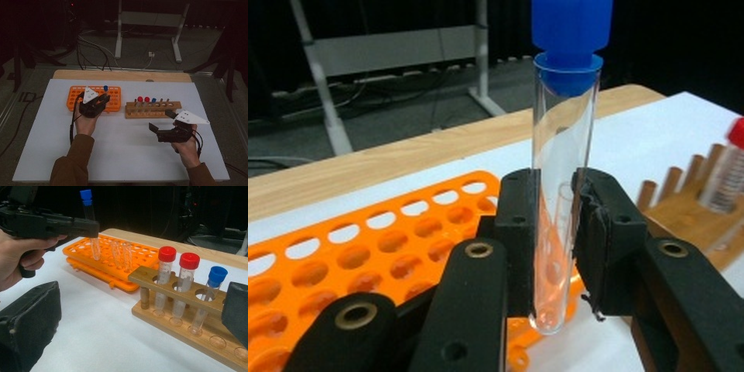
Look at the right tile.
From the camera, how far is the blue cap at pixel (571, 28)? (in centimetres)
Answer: Approximately 5 cm.
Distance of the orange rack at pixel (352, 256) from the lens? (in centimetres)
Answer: Looks like 20 cm.
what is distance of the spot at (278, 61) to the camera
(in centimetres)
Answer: The depth is 181 cm.
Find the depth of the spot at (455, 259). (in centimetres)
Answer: Depth: 7 cm.
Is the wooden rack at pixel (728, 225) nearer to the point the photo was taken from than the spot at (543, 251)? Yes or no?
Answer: No.
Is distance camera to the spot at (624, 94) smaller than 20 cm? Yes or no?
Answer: No.
